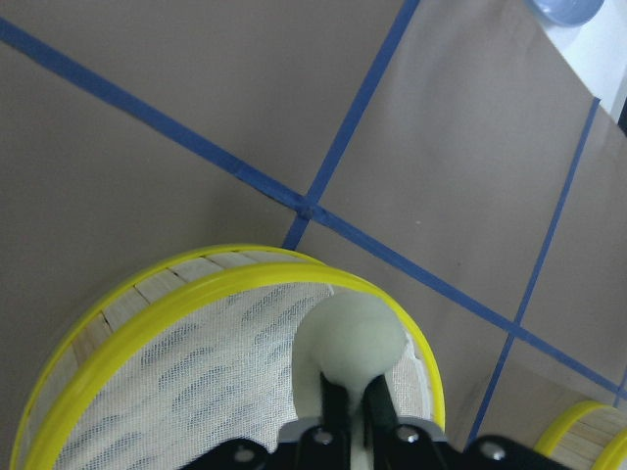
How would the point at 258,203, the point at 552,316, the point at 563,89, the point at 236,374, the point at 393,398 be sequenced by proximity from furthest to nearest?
the point at 552,316 → the point at 563,89 → the point at 258,203 → the point at 236,374 → the point at 393,398

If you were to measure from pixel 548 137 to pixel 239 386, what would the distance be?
320 millimetres

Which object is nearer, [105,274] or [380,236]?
[105,274]

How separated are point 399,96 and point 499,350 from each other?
230 millimetres

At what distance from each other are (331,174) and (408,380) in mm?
132

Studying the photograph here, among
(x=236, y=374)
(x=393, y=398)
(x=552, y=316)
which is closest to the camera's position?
(x=393, y=398)

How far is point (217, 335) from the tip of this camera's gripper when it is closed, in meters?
0.079

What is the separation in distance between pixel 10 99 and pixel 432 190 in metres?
0.250

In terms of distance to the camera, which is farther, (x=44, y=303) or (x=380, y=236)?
(x=380, y=236)

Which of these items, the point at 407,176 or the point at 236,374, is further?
the point at 407,176

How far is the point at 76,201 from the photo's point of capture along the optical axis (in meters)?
0.209

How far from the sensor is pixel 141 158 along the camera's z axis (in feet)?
0.724

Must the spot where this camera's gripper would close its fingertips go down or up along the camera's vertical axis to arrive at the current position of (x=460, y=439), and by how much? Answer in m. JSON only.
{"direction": "down", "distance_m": 0.109}

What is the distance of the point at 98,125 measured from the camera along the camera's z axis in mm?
209

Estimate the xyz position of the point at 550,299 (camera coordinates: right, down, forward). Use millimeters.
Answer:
(211, 59, 411)

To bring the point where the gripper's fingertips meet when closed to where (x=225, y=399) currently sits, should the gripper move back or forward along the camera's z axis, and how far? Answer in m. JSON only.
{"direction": "forward", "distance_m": 0.064}

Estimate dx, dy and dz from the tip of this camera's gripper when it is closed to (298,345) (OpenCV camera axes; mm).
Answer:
(-19, -17, 8)

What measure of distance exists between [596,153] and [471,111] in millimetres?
172

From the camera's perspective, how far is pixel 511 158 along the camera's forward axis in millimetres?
360

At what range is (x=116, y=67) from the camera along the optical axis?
0.210m

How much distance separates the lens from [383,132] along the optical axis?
293 mm

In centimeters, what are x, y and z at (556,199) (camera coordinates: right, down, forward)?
(21.0, -3.1, 39.8)

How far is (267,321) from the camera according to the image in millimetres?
225

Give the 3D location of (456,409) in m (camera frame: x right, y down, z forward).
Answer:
(0.111, 0.141, 0.363)

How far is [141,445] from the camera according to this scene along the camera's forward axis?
7.91 inches

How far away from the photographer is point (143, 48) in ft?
0.706

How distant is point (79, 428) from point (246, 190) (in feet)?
0.443
